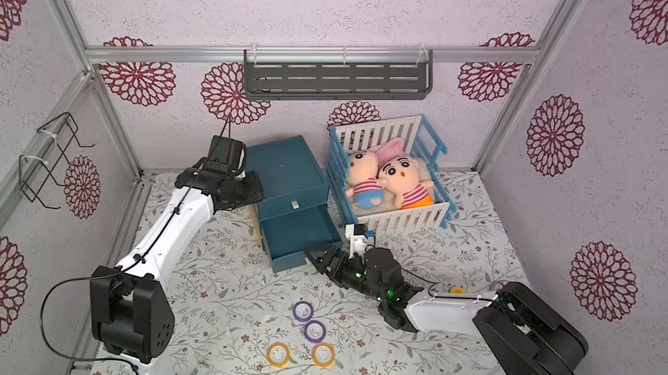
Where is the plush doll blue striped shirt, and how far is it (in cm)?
(369, 195), 103.4 cm
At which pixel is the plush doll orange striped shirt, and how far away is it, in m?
(401, 176), 1.026 m
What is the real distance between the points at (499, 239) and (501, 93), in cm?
43.6
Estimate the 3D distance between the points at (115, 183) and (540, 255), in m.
1.269
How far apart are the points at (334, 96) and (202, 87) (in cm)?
38.3
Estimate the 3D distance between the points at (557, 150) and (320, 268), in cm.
69.4
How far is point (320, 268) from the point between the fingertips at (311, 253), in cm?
9.5
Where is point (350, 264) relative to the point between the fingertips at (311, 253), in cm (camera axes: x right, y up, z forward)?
8.0, -1.2, -8.1
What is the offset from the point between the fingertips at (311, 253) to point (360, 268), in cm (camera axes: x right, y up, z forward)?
10.0, -1.9, -9.2
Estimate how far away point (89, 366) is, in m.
0.857
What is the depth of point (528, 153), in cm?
104.3
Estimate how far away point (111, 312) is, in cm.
48.2
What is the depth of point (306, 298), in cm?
94.6
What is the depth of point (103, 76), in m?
1.009
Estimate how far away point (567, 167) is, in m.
0.900
